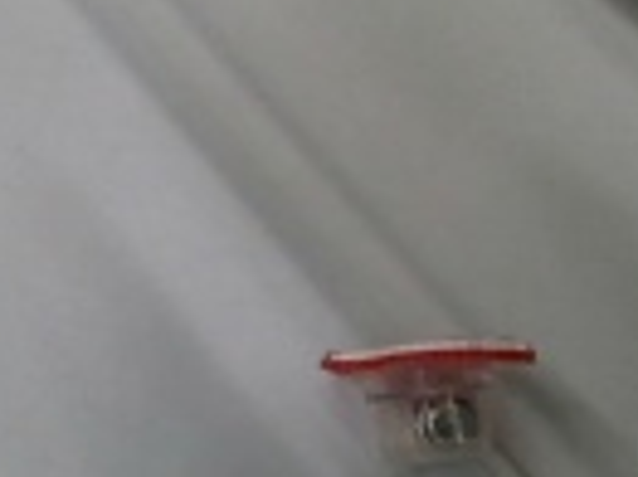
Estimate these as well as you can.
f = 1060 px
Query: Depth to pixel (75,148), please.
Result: Its depth is about 16.1cm.
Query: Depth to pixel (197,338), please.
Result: Its depth is about 14.9cm.
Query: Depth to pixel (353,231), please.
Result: Its depth is about 15.6cm.
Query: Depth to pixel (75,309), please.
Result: Its depth is about 15.0cm.
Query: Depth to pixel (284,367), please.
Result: Its depth is about 14.7cm.
